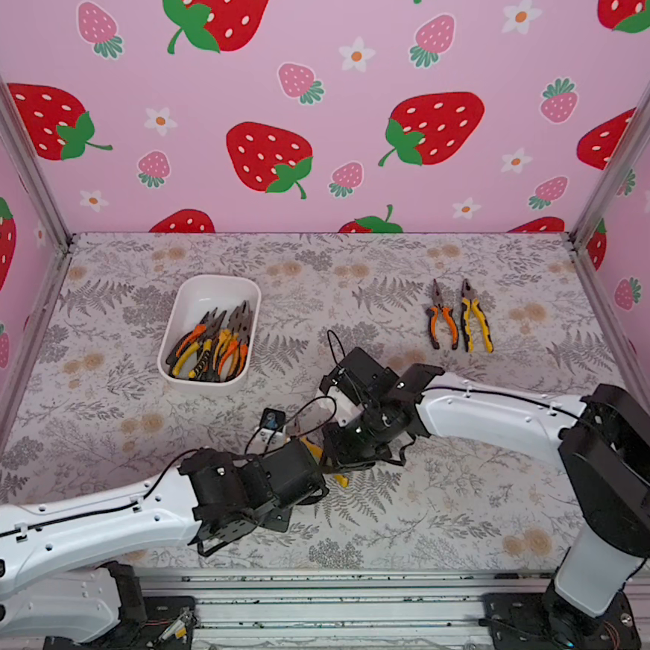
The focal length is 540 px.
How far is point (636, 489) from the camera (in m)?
0.467
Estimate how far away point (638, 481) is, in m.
0.486
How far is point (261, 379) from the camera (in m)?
1.003
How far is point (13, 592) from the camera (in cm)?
43.3
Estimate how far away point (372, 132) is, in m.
1.076
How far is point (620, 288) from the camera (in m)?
1.138
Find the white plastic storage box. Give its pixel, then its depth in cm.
(195, 297), 107.9 cm
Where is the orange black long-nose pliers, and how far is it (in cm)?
(439, 307), 109.4 cm
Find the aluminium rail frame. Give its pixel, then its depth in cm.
(376, 637), 74.6 cm
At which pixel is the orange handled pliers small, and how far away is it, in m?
(239, 345), 1.010 m
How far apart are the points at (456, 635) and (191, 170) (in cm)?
93.5
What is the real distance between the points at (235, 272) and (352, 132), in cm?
37.7
